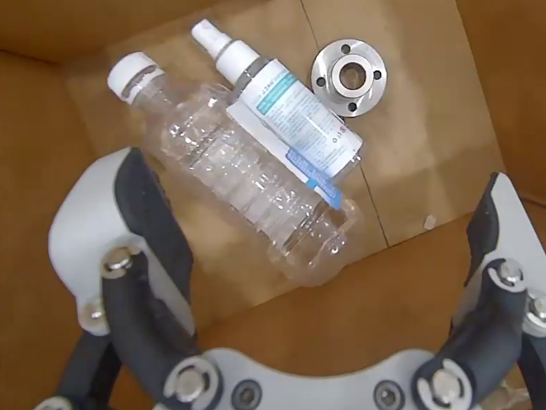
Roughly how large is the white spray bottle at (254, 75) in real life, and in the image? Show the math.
Real span ~ 14.3 cm
Edges: (198, 22), (351, 167)
Span in pixels = sqrt((351 - 198)**2 + (167 - 22)**2) = 211 px
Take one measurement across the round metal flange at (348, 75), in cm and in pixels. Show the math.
Real span ~ 5.6 cm
Edges: (322, 49), (377, 104)
Span in pixels = sqrt((377 - 322)**2 + (104 - 49)**2) = 78 px
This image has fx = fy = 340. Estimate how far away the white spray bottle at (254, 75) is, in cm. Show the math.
Distance = focal length * real span / span in pixels = 340 * 14.3 / 211 = 23.0 cm
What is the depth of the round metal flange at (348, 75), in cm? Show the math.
Distance = focal length * real span / span in pixels = 340 * 5.6 / 78 = 24.4 cm
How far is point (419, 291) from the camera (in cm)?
20.4
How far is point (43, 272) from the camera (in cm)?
15.6
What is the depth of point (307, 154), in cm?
22.2
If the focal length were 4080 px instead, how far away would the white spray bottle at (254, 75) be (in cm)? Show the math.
Distance = focal length * real span / span in pixels = 4080 * 14.3 / 211 = 276.5 cm
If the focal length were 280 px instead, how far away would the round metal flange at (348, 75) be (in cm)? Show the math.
Distance = focal length * real span / span in pixels = 280 * 5.6 / 78 = 20.1 cm
